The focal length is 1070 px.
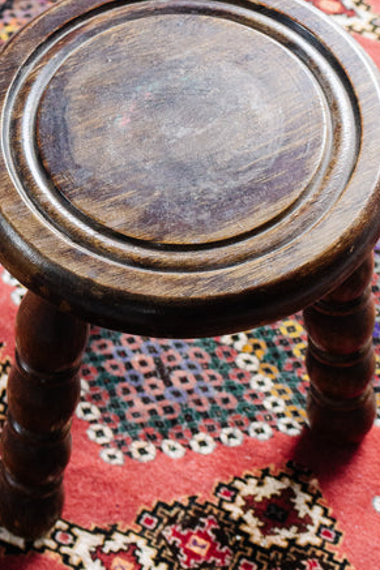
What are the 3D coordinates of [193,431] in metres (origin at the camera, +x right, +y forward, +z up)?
(0.00, 1.28, -0.17)

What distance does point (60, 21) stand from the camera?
0.98 metres

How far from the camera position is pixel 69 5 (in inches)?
39.3

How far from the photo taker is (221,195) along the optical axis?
860 millimetres

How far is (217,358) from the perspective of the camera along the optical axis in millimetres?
1334

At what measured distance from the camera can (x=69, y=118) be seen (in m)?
0.91

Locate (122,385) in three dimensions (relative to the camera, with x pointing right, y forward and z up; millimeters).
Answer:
(-83, 1302, -123)

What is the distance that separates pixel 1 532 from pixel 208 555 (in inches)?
9.1

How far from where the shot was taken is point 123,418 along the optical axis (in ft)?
4.19

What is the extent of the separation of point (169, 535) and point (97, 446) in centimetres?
14

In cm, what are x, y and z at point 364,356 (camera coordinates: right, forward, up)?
(19, 114, -8)

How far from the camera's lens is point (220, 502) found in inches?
48.3

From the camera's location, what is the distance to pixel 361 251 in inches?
34.1

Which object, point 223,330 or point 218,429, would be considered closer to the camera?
point 223,330

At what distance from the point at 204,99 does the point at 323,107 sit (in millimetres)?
103

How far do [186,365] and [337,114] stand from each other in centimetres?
49

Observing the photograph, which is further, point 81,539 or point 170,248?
point 81,539

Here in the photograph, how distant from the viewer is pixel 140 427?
1272mm

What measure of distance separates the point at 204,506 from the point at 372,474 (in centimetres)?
20

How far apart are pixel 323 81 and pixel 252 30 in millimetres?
88

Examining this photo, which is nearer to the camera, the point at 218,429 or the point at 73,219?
the point at 73,219
